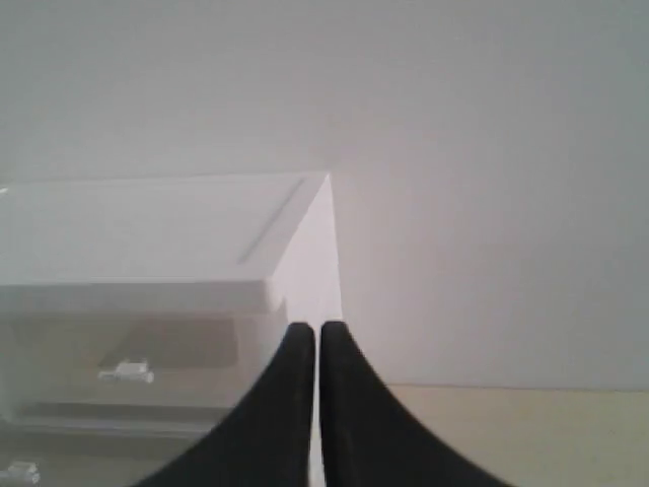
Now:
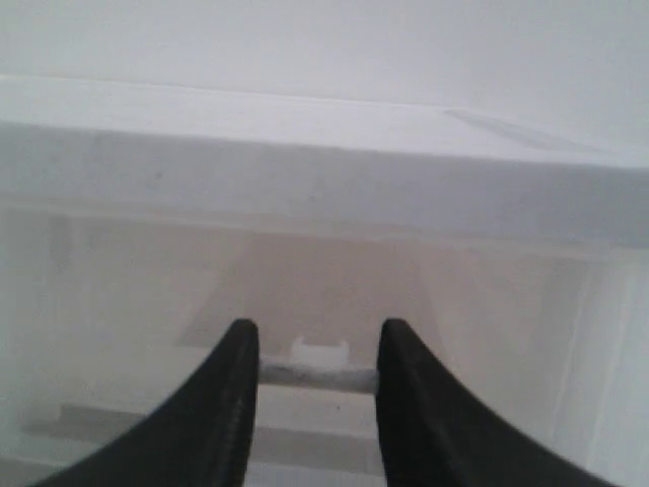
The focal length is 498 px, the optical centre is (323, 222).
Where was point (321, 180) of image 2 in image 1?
[118, 305]
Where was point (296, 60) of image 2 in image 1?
[210, 156]
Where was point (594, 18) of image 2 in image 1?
[407, 105]
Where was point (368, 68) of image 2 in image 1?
[259, 156]
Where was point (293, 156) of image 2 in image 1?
[104, 297]
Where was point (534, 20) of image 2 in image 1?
[365, 112]
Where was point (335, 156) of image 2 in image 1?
[121, 295]
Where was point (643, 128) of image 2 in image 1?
[459, 176]
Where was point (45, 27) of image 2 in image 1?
[41, 153]
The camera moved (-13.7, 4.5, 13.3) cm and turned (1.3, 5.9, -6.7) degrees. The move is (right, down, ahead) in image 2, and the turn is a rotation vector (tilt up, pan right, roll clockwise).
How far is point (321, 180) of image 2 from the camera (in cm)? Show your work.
Match in image 1: (118, 305)
Lens distortion: small
Corrected for the turn = (118, 305) rotated by (-1.3, -5.9, 6.7) degrees = (45, 292)
Shift in x = 45 − 321 = -276 px
Pixels from centre = 45 − 323 = -278 px
Depth = (focal length × move right − pixels from centre × move ahead) / shift = (498 × (-13.7) − (-278) × 13.3) / (-276) = (-6822.6 − (-3697.4)) / (-276) = -3125.2 / (-276) = 11.3 cm
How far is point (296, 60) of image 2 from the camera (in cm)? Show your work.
Match in image 1: (210, 156)
Lens distortion: small
Corrected for the turn = (210, 156) rotated by (-1.3, -5.9, 6.7) degrees = (163, 150)
Shift in x = 163 − 296 = -133 px
Pixels from centre = 163 − 323 = -160 px
Depth = (focal length × move right − pixels from centre × move ahead) / shift = (498 × (-13.7) − (-160) × 13.3) / (-133) = (-6822.6 − (-2128)) / (-133) = -4694.6 / (-133) = 35.3 cm
